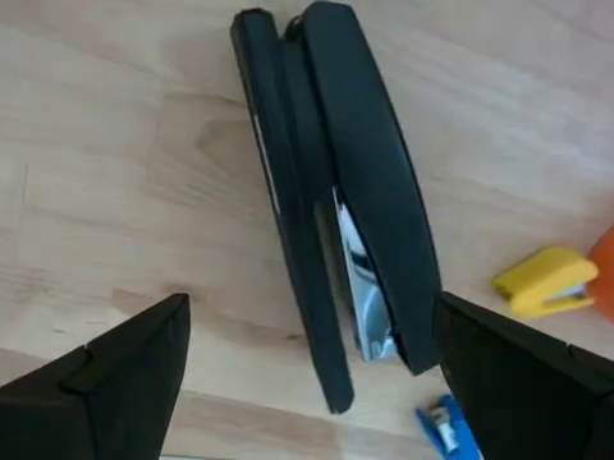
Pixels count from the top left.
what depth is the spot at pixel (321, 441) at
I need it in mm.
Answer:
roughly 233 millimeters
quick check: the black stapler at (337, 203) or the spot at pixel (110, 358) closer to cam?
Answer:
the spot at pixel (110, 358)
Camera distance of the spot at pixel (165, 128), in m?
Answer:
roughly 0.167 meters
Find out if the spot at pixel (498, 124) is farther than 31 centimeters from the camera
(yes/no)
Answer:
no
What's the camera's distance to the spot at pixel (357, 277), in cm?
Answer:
roughly 16.6 centimeters
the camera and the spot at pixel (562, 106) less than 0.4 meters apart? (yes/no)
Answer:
yes
